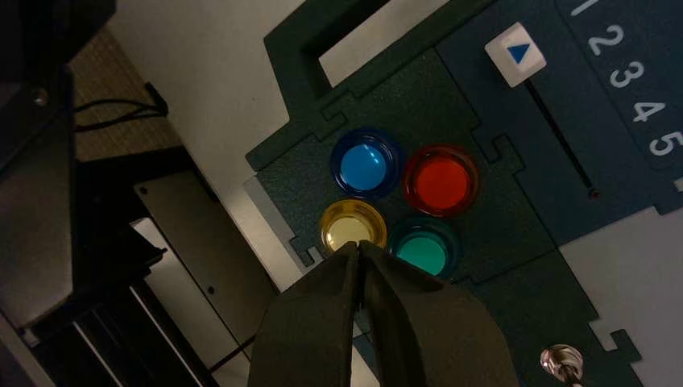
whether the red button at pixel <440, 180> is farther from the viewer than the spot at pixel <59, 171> Nope.
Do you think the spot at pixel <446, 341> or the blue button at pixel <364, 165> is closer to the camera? spot at pixel <446, 341>
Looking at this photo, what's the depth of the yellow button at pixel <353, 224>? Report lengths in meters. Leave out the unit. 0.157
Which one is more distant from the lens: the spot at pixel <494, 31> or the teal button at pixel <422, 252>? teal button at pixel <422, 252>
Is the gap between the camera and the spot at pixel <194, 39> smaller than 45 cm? Yep.
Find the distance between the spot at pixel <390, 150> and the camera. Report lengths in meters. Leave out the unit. 0.146
